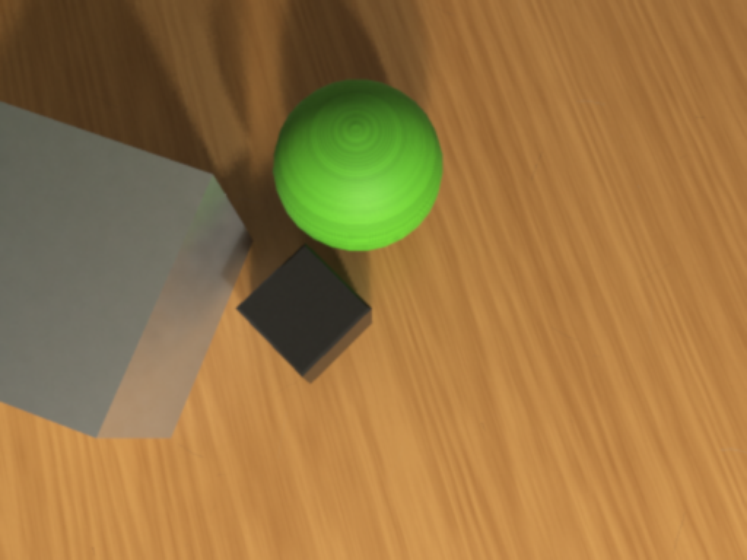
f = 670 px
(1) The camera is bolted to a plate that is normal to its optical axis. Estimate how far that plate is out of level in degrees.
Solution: 13°
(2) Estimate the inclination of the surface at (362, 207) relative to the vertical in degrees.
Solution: 40°
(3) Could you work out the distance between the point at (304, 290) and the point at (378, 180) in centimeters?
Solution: 5 centimeters
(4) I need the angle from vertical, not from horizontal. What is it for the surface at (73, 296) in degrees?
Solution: 90°
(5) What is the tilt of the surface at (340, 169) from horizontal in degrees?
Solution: 25°
